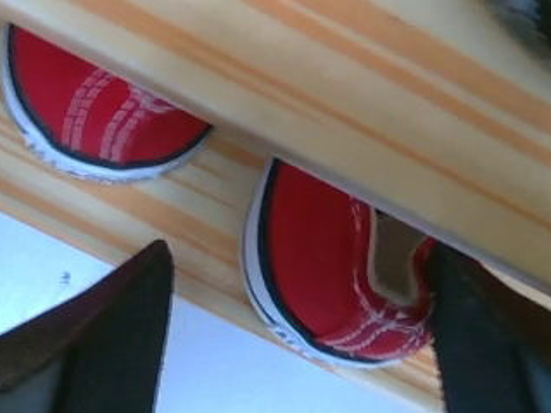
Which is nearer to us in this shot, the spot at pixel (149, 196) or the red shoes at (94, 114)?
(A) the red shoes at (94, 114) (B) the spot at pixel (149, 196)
(A)
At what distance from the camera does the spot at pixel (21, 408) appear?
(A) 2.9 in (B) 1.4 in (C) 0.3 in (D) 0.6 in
(A)
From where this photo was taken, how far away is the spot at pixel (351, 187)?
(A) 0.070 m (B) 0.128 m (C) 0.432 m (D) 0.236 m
(A)
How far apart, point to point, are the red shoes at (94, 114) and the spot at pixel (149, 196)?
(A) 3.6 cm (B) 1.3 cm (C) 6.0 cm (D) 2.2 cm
(A)
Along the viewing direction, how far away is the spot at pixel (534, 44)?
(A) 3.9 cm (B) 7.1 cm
(B)
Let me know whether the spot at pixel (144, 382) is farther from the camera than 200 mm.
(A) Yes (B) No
(B)
